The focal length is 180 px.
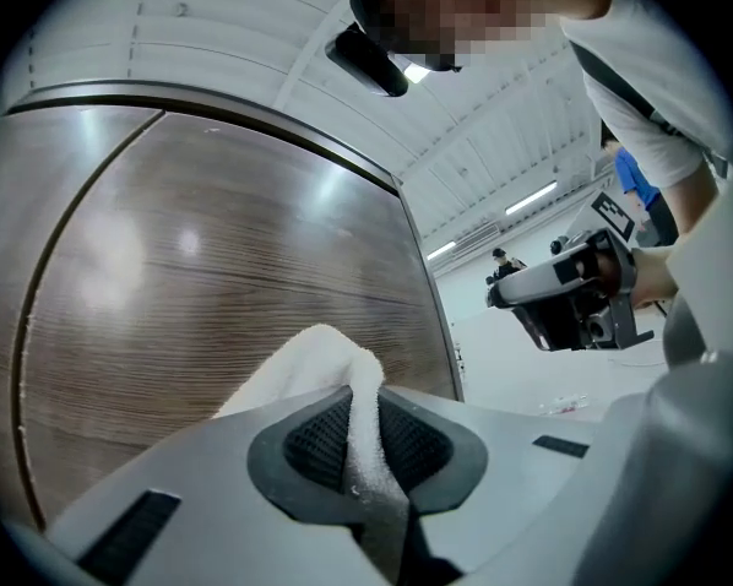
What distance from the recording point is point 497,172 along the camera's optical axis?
110.89 inches

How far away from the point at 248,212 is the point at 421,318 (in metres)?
0.217

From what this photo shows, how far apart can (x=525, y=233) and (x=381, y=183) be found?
5.313 meters

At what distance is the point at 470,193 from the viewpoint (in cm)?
333.1

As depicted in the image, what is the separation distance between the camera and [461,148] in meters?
2.342

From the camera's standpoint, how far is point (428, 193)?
3.226 m

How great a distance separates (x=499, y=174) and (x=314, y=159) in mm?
4349

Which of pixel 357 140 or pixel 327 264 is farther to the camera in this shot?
pixel 357 140

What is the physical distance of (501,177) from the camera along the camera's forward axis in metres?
2.920

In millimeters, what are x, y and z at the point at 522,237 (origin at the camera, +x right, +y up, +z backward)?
(3855, 1398, -3734)

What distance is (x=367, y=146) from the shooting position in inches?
85.99

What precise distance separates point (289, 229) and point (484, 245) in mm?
5280

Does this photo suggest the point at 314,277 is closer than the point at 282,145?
Yes

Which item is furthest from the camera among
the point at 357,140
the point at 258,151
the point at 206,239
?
the point at 357,140

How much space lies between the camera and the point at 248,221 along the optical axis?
131mm

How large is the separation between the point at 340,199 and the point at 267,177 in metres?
0.089

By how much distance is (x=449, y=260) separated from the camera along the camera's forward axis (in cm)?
488.2

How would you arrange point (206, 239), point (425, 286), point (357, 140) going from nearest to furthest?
point (206, 239)
point (425, 286)
point (357, 140)

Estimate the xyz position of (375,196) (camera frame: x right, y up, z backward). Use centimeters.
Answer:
(1.5, 15.2, -27.5)

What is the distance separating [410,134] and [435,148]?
0.512 m

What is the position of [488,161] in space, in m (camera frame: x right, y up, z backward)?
(2.178, 2.362, -2.585)

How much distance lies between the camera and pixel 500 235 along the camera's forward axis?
13.296ft

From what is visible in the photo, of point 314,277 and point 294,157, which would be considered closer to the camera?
point 314,277
